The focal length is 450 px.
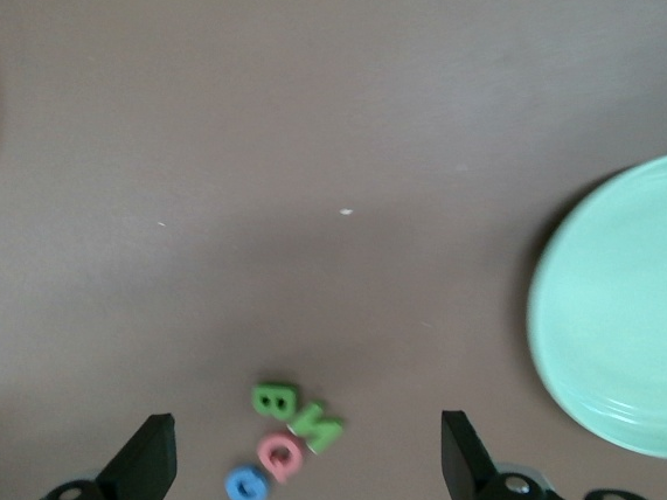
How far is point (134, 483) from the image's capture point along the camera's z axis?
4.70 inches

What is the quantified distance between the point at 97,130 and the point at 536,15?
302 mm

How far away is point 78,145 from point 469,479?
1.080ft

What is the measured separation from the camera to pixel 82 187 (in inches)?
12.92

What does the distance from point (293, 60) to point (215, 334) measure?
0.662ft

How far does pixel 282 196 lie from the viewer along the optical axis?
1.030ft

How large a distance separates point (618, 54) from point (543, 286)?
0.151 m

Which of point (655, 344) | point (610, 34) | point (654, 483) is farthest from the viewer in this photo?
point (654, 483)

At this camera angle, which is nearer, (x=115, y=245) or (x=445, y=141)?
(x=445, y=141)

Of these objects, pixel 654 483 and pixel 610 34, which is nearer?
pixel 610 34

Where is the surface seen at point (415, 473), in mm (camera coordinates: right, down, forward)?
(62, 170, 339)

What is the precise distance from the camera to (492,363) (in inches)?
12.51

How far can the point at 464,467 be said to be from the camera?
118 mm

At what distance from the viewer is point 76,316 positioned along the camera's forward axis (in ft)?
1.137

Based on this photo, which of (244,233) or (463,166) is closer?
(463,166)

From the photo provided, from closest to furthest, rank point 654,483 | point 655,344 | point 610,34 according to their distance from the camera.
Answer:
point 610,34, point 655,344, point 654,483

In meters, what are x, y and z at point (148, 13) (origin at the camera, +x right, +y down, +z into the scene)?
(-0.123, -0.158, 0.302)

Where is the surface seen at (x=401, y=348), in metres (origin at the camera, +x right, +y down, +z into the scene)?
(0.049, 0.071, 0.323)

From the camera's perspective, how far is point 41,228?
33.7 cm

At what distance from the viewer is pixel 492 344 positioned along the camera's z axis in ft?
1.035

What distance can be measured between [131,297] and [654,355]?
0.373 meters

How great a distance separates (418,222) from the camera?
30.7 cm

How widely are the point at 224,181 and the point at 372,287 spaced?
12.7 cm
